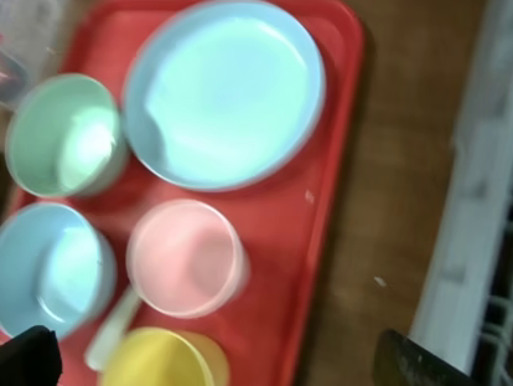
To keep the yellow cup seen at (164, 379) in the shot while discarding one half, left or right, which half goes?
right

If this photo were rotated a quarter turn clockwise, which part would the bowl seen at (48, 261) end up in, bottom or top?
top

Reading the photo row by row from the top, which of the yellow cup seen at (164, 379) or the pink cup seen at (186, 255) would you reach first?
the pink cup

